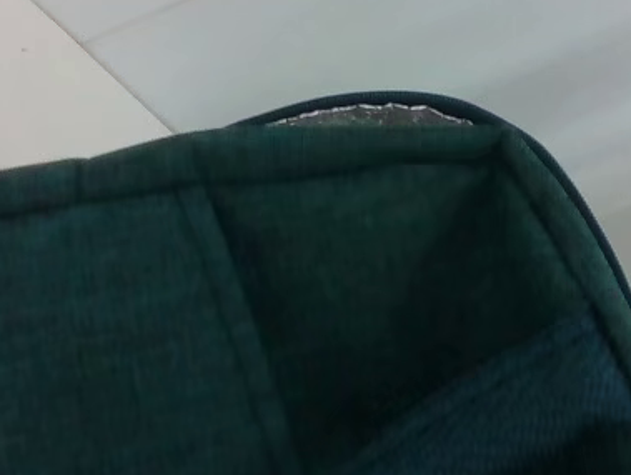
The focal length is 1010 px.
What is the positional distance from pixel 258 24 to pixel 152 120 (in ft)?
0.425

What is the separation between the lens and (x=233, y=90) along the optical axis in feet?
2.481

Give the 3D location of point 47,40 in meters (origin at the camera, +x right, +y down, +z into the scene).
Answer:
(-0.152, -0.112, 0.588)

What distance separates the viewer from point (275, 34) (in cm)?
69.3

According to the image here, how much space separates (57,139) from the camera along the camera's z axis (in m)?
0.542

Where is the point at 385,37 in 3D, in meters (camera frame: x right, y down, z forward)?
(0.052, -0.148, 0.749)

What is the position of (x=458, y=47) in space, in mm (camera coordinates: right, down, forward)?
(114, -151, 805)

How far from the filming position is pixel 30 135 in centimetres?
50.3

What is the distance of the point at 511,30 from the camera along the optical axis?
2.657 feet

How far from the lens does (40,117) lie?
52.8 centimetres

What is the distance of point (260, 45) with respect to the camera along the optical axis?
702 mm

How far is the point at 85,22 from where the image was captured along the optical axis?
0.615 m

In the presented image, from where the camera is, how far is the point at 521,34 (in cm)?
82.3
